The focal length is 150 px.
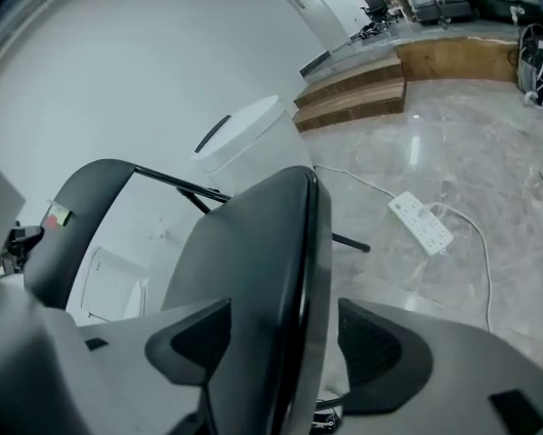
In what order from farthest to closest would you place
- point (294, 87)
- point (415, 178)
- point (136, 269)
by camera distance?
point (294, 87) → point (136, 269) → point (415, 178)

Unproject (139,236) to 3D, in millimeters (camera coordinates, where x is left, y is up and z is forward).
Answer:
(921, -123, 897)

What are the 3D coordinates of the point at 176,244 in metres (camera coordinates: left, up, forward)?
(0.718, -0.200, 1.063)

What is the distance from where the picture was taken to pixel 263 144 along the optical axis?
52.4 cm

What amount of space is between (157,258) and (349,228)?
4.120ft

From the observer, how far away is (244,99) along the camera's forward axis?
1127 millimetres

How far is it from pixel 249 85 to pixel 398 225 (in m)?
1.49

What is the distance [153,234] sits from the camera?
3.125 feet

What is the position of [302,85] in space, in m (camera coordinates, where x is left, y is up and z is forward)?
(-0.334, 1.477, 1.424)

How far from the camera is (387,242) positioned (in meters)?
0.43

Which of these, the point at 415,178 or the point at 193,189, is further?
the point at 415,178

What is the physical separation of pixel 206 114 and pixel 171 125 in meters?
0.27

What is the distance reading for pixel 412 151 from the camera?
0.51 metres

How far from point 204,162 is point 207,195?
404 mm

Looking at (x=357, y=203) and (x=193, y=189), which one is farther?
(x=357, y=203)

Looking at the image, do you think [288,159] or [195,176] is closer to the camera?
[288,159]

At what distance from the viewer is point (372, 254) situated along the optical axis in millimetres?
443

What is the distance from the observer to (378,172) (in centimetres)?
58.4

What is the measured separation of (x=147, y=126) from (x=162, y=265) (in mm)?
985

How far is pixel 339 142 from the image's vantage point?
880 millimetres

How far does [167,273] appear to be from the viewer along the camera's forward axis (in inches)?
41.00

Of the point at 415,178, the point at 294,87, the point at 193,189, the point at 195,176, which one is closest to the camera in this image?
the point at 193,189

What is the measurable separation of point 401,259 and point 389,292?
0.11 m
